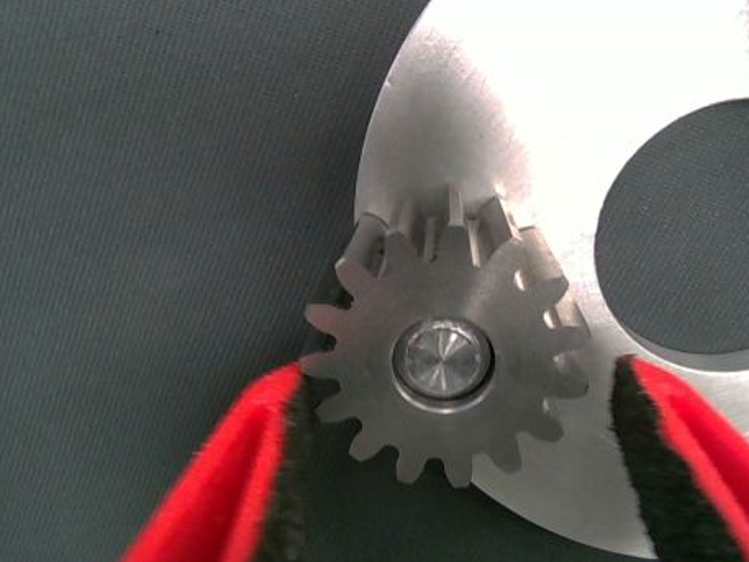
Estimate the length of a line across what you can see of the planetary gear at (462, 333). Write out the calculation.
Physical size ≈ 3.5 cm
Edges: (329, 379), (568, 297)
Apparent size = √((568 − 329)² + (379 − 297)²) = 253 px
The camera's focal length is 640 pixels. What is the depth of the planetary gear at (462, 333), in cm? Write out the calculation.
Distance = focal length × physical size ÷ apparent size = 640 × 3.5 ÷ 253 = 8.9 cm
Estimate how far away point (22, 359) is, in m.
0.13
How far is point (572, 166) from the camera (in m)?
0.11
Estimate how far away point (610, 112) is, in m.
0.11
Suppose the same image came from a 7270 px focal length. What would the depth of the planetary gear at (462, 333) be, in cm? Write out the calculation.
Distance = focal length × physical size ÷ apparent size = 7270 × 3.5 ÷ 253 = 100.6 cm
